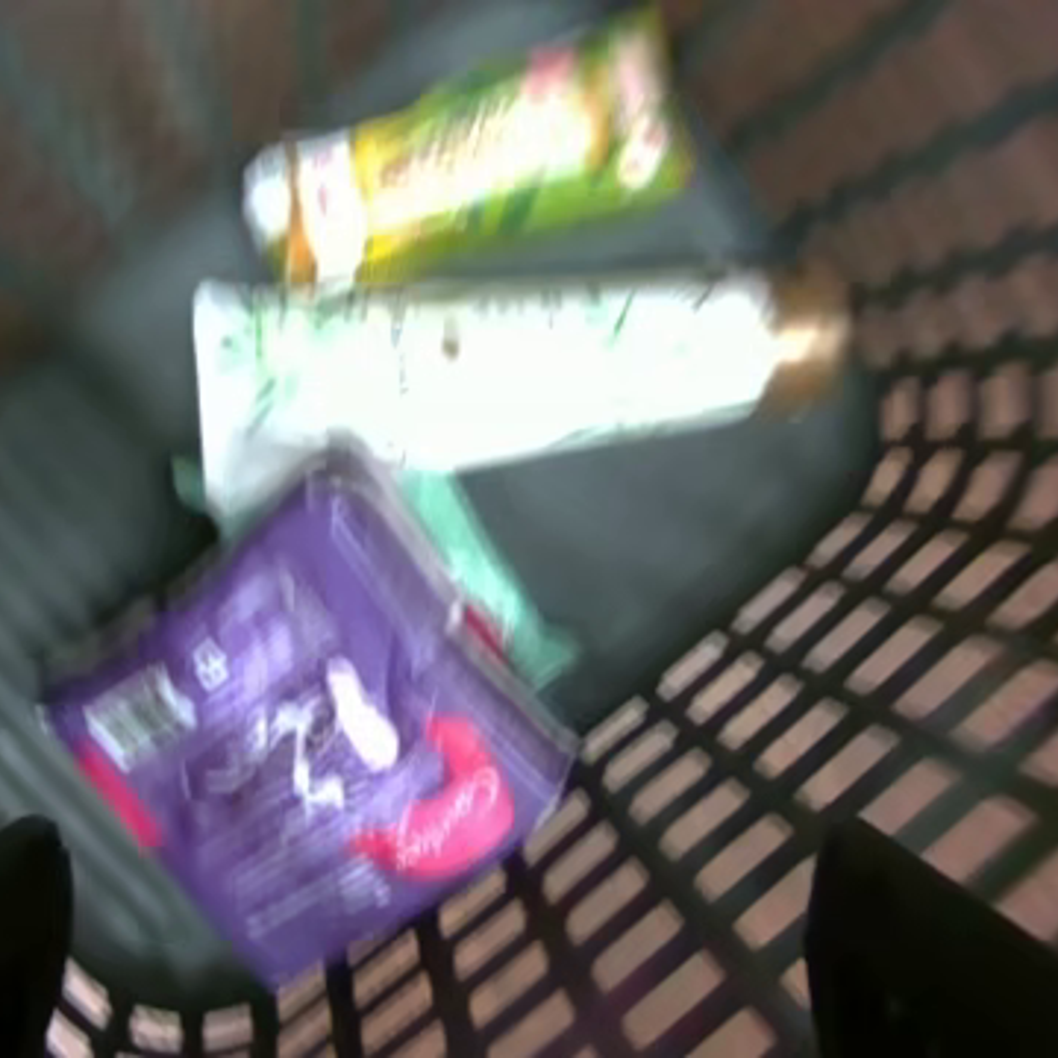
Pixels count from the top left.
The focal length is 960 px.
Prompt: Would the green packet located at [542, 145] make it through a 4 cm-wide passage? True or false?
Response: false

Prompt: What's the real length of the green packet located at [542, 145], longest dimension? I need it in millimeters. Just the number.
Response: 143

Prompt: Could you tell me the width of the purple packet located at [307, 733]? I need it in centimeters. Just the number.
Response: 11.6

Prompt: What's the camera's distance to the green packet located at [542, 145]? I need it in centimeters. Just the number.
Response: 29.7

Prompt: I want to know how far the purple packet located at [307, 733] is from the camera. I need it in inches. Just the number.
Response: 10.8

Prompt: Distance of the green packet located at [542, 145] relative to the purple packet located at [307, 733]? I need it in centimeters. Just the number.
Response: 19.3

